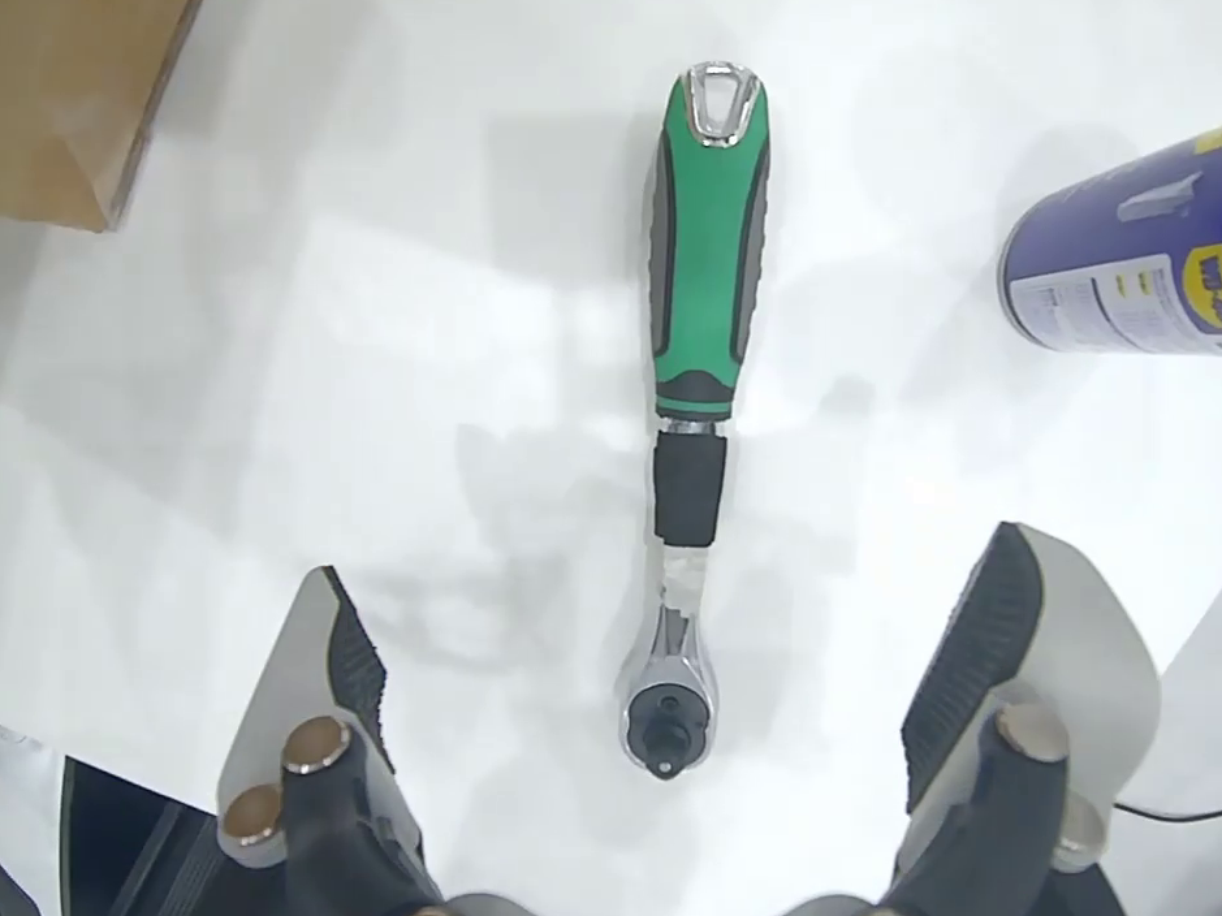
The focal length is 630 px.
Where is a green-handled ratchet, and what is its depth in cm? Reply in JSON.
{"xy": [713, 143], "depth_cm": 14.8}
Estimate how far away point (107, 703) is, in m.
0.225
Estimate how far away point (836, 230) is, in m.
0.176
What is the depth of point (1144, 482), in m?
0.192
